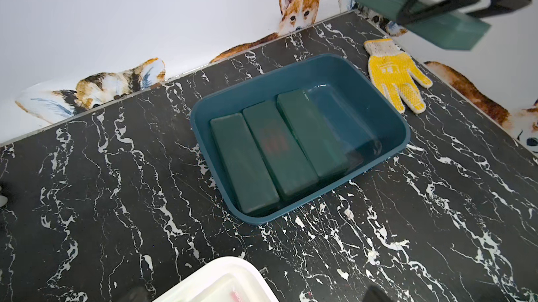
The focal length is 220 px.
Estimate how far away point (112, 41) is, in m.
0.448
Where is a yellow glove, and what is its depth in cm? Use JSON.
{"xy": [392, 68], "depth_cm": 55.3}
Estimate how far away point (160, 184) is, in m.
0.411
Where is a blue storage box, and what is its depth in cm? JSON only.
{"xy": [370, 128], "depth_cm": 45.7}
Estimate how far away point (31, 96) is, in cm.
44.6
